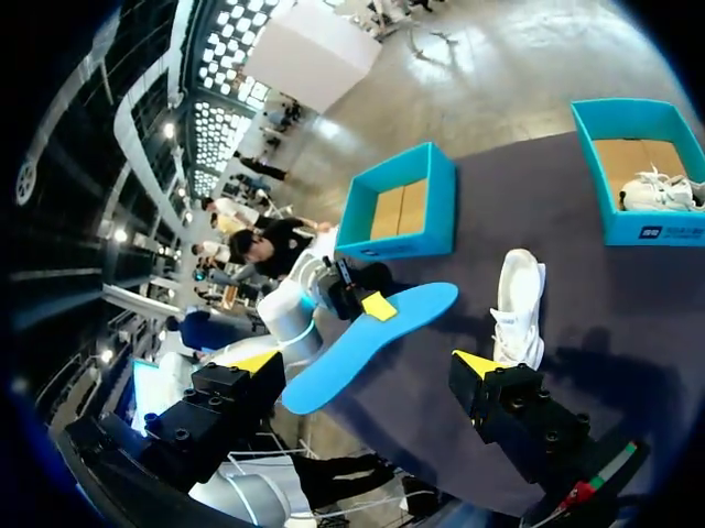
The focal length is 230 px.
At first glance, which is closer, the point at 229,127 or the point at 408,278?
the point at 408,278

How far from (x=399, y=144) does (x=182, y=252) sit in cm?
662.1

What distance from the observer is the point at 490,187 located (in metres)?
0.549

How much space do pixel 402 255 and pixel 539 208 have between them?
0.423 m

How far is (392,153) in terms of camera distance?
2340 millimetres

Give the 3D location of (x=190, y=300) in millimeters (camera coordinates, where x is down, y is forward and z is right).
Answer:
(865, 5151, -5072)

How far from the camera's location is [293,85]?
4321mm

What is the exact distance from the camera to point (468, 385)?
89 millimetres

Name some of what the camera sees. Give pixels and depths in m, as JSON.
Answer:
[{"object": "insole", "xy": [369, 341], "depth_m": 0.250}, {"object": "sneaker", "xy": [519, 304], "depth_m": 0.371}]

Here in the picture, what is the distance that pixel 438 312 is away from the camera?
25.9 cm

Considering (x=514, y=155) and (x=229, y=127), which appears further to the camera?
(x=229, y=127)

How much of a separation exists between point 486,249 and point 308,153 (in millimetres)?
5454

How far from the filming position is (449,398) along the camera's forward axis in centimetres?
48.2

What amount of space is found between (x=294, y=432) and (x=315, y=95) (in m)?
7.046

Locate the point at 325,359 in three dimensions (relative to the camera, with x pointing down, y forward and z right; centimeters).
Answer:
(10.4, 25.6, -5.0)

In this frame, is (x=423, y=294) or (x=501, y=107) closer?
(x=423, y=294)

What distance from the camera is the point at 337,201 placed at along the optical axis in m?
2.979

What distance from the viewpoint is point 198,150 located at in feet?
16.881
